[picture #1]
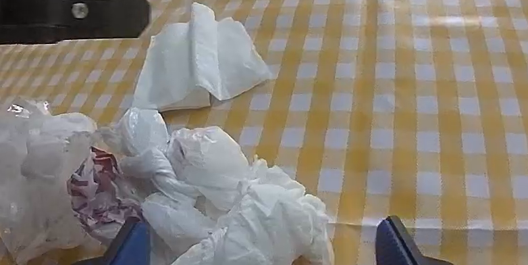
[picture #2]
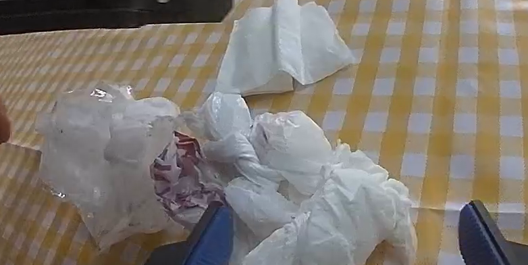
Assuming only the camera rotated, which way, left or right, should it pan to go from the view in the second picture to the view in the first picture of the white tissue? Right
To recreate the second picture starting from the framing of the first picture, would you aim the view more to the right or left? Left
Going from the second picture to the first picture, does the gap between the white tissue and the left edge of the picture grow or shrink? Shrink
